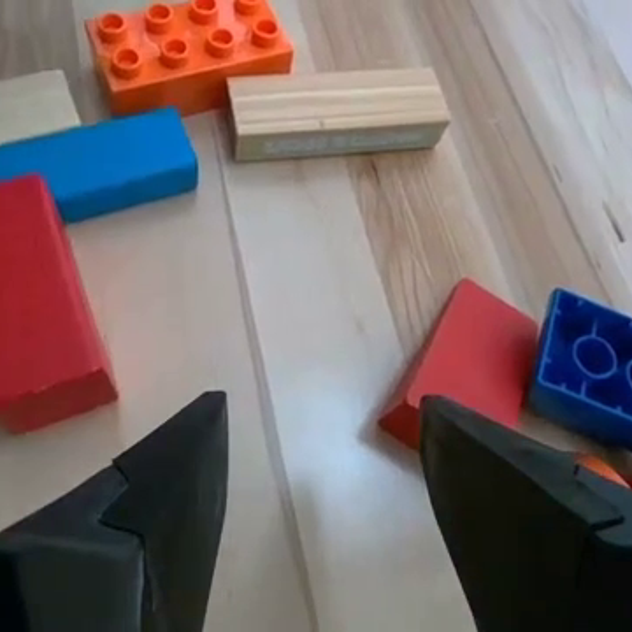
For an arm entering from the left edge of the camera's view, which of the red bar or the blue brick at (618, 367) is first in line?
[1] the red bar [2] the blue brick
[1]
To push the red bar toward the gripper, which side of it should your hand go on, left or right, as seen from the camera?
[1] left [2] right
[1]
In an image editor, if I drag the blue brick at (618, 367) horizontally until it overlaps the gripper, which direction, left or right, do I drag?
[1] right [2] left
[2]
